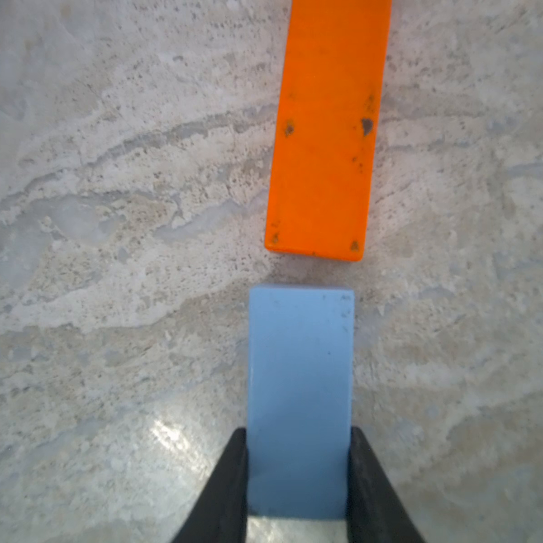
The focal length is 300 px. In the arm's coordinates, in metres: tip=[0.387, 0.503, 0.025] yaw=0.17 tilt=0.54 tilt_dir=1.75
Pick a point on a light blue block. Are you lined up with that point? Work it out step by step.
Light blue block: pixel (301, 358)
Going straight down, the gripper lands at: (302, 444)
Error right in the image ≈ 0.000 m
Error up in the image ≈ 0.027 m
Image right, in the arm's axes = (cos(yaw), sin(yaw)) = (cos(0.17), sin(0.17)) = (0.986, 0.169)
Image up, in the arm's axes = (-sin(yaw), cos(yaw)) = (-0.169, 0.986)
Move = error right * image right + error up * image up = 0.000 * (0.986, 0.169) + 0.027 * (-0.169, 0.986) = (-0.005, 0.027) m
Goal = tip + move = (0.387, 0.503) + (-0.005, 0.027) = (0.382, 0.530) m
Length of the move = sqrt((-0.005)^2 + 0.027^2) = 0.027 m
Lined up (within 0.02 m)? 0.027 >= 0.02, so no
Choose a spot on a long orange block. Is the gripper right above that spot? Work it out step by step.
Long orange block: pixel (327, 126)
Going straight down, the gripper lands at: (302, 444)
Error right in the image ≈ 0.007 m
Error up in the image ≈ 0.089 m
Image right, in the arm's axes = (cos(yaw), sin(yaw)) = (cos(0.17), sin(0.17)) = (0.986, 0.169)
Image up, in the arm's axes = (-sin(yaw), cos(yaw)) = (-0.169, 0.986)
Move = error right * image right + error up * image up = 0.007 * (0.986, 0.169) + 0.089 * (-0.169, 0.986) = (-0.008, 0.089) m
Goal = tip + move = (0.387, 0.503) + (-0.008, 0.089) = (0.379, 0.592) m
Length of the move = sqrt((-0.008)^2 + 0.089^2) = 0.089 m
Lined up (within 0.02 m)? 0.089 >= 0.02, so no
